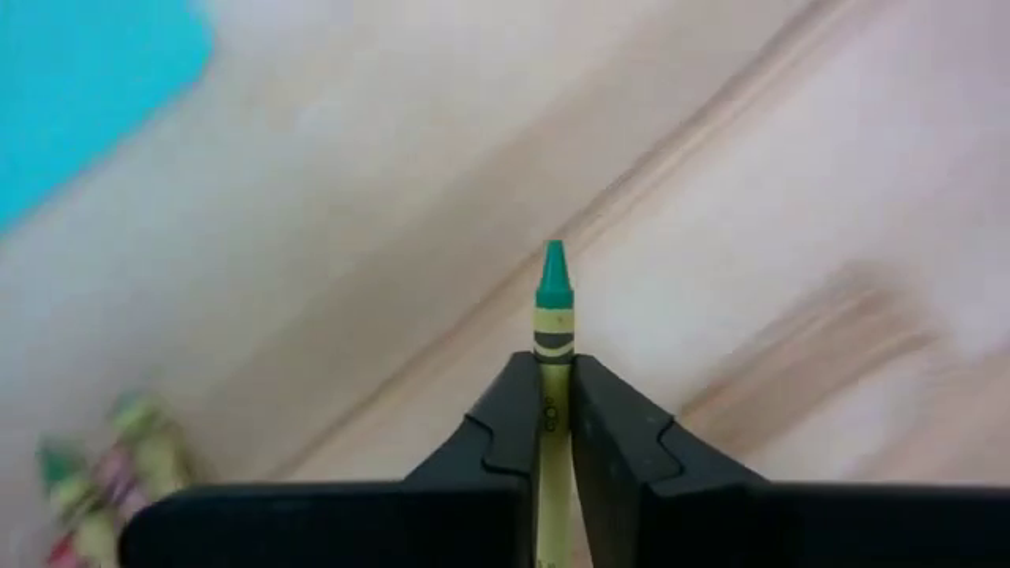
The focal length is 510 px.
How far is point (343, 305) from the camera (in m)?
0.143
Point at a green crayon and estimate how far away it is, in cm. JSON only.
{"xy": [86, 513], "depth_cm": 14.0}
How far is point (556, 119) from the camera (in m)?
0.146
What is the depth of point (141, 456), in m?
0.141
